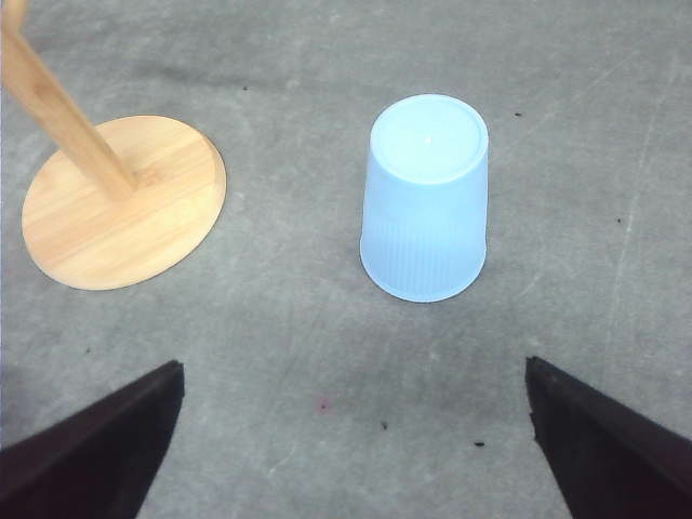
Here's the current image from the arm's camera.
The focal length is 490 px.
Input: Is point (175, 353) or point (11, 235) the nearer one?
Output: point (175, 353)
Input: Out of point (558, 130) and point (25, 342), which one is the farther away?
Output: point (558, 130)
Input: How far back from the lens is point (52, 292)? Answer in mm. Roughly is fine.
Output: 338
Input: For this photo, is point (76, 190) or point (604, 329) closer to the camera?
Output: point (604, 329)
